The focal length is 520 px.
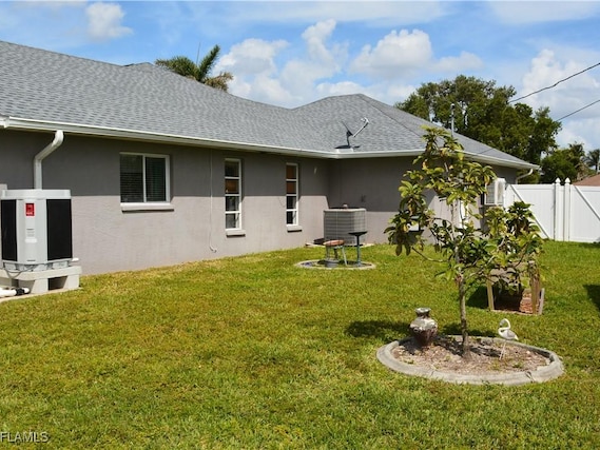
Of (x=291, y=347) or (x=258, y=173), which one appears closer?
(x=291, y=347)

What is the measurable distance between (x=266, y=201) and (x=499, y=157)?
9.85m

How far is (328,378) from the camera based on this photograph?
448 centimetres

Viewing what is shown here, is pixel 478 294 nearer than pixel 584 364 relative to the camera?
No

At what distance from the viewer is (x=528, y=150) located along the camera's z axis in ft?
128

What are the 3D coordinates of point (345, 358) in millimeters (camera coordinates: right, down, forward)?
(433, 1276, 4987)

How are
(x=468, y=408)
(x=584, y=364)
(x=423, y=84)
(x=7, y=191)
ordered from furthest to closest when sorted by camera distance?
1. (x=423, y=84)
2. (x=7, y=191)
3. (x=584, y=364)
4. (x=468, y=408)

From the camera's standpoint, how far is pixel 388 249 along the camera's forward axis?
1373 centimetres

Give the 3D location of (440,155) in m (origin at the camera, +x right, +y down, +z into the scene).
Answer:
(1.36, -0.67, 5.03)

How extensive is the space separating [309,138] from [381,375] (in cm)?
1206

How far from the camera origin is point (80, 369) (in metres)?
4.71

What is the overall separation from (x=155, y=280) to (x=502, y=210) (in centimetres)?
616

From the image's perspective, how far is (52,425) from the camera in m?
3.62

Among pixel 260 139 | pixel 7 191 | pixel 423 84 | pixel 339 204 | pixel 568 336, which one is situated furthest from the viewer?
pixel 423 84

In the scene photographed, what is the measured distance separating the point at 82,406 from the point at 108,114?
7.45 m

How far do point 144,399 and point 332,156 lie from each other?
38.7 ft

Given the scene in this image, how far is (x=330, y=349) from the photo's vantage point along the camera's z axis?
531 centimetres

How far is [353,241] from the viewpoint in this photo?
14108 mm

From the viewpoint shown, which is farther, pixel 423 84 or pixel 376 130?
pixel 423 84

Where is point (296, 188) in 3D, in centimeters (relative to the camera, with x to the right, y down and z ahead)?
(-9, -106, 1505)

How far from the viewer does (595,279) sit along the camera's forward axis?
9360 mm

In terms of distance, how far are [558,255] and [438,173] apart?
9.60 metres

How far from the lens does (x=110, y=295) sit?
7800 mm
